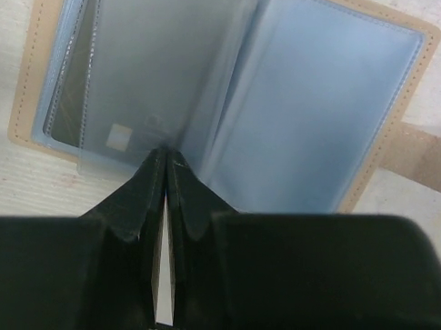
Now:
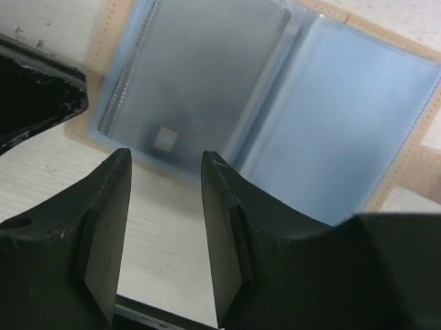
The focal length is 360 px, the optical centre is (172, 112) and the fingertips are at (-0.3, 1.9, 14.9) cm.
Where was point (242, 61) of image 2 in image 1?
[196, 44]
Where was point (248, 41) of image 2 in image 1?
[201, 21]
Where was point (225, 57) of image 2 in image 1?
[177, 41]
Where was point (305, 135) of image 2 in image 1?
[273, 120]
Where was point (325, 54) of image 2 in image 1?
[288, 28]
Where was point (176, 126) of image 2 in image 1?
[129, 121]
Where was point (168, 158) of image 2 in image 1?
[124, 157]
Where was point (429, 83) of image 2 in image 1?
[406, 53]
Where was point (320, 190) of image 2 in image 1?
[294, 179]
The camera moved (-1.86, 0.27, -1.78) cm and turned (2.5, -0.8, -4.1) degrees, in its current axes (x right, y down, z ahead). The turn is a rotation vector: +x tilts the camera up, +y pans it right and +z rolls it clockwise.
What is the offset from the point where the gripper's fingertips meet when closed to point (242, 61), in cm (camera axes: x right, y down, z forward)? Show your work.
Same point in image 1: (196, 44)
Lens distortion: small
Corrected for the turn = (196, 44) rotated by (-2.5, 0.8, 4.1) degrees = (205, 62)
Shift in x = 205 - 242 = -37 px
Pixels from centre = 205 - 172 = 33 px
Depth = (focal length · move right - pixels from centre · move ahead) / shift = (360 · (-1.86) - 33 · (-1.78)) / (-37) = (-669.6 - (-58.74)) / (-37) = -610.86 / (-37) = 16.5 cm
Right of the camera = (x - centre x) · depth / focal length = (242 - 172) · 16.5 / 360 = 3.2 cm
Down from the camera = (y - centre y) · depth / focal length = (61 - 112) · 16.5 / 360 = -2.3 cm
Offset = (right, down, depth) - fingertips = (3.2, -2.3, 16.5) - (-0.3, 1.9, 14.9) = (3.5, -4.2, 1.6) cm
Between the fingers? no
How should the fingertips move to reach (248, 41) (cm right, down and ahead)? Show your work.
Same point in image 1: (201, 21)
Lens distortion: small
Corrected for the turn = (201, 21) rotated by (-2.5, 0.8, 4.1) degrees = (212, 40)
Shift in x = 212 - 248 = -36 px
Pixels from centre = 212 - 172 = 40 px
Depth = (focal length · move right - pixels from centre · move ahead) / shift = (360 · (-1.86) - 40 · (-1.78)) / (-36) = (-669.6 - (-71.2)) / (-36) = -598.4 / (-36) = 16.6 cm
Right of the camera = (x - centre x) · depth / focal length = (248 - 172) · 16.6 / 360 = 3.5 cm
Down from the camera = (y - centre y) · depth / focal length = (41 - 112) · 16.6 / 360 = -3.3 cm
Offset = (right, down, depth) - fingertips = (3.5, -3.3, 16.6) - (-0.3, 1.9, 14.9) = (3.8, -5.2, 1.7) cm
Between the fingers? no
